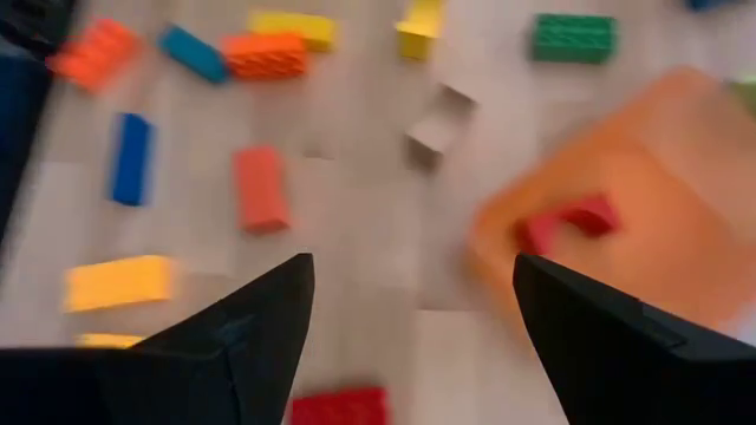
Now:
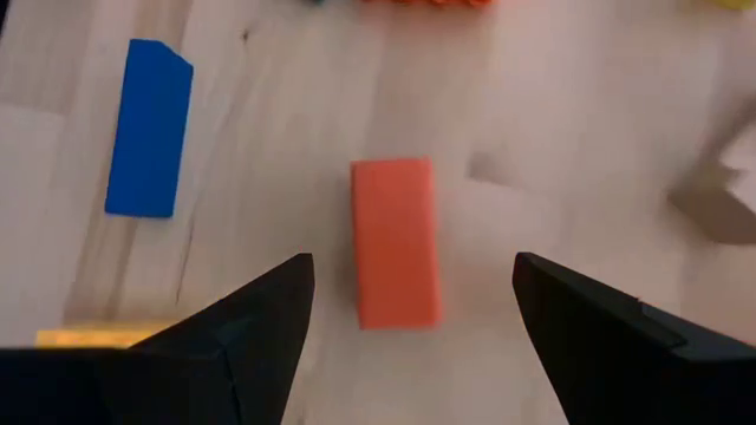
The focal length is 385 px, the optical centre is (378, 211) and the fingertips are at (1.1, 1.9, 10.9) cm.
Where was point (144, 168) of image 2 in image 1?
[131, 175]
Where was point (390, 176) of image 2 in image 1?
[253, 156]
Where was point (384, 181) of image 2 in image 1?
[250, 158]
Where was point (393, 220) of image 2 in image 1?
[255, 174]
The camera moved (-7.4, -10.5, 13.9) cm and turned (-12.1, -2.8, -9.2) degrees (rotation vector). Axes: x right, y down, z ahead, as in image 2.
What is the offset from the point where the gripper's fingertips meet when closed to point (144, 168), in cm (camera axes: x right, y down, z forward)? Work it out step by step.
In image 1: (131, 175)
Lens distortion: small
Corrected for the turn = (131, 175) rotated by (12.1, 2.8, 9.2) degrees = (160, 53)
Shift in y = 53 − 168 = -115 px
Pixels from centre = 53 − 211 = -158 px
Depth = (focal length × move down − pixels from centre × move ahead) ÷ shift = (385 × (-10.5) − (-158) × 13.9) ÷ (-115) = (-4042.5 − (-2196.2)) ÷ (-115) = -1846.3 ÷ (-115) = 16.1 cm
Right of the camera = (x − centre x) × depth ÷ focal length = (144 − 378) × 16.1 ÷ 385 = -9.8 cm
Down from the camera = (y − centre y) × depth ÷ focal length = (168 − 211) × 16.1 ÷ 385 = -1.8 cm
Offset = (right, down, depth) − fingertips = (-9.8, -1.8, 16.1) − (1.1, 1.9, 10.9) = (-10.9, -3.7, 5.2) cm
Between the fingers? no
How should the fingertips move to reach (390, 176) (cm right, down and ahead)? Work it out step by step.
In image 1: (253, 156)
Lens distortion: small
Corrected for the turn = (253, 156) rotated by (12.1, 2.8, 9.2) degrees = (284, 52)
Shift in y = 52 − 176 = -124 px
Pixels from centre = 52 − 211 = -159 px
Depth = (focal length × move down − pixels from centre × move ahead) ÷ shift = (385 × (-10.5) − (-159) × 13.9) ÷ (-124) = (-4042.5 − (-2210.1)) ÷ (-124) = -1832.4 ÷ (-124) = 14.8 cm
Right of the camera = (x − centre x) × depth ÷ focal length = (390 − 378) × 14.8 ÷ 385 = 0.5 cm
Down from the camera = (y − centre y) × depth ÷ focal length = (176 − 211) × 14.8 ÷ 385 = -1.3 cm
Offset = (right, down, depth) − fingertips = (0.5, -1.3, 14.8) − (1.1, 1.9, 10.9) = (-0.6, -3.2, 3.9) cm
Between the fingers? no
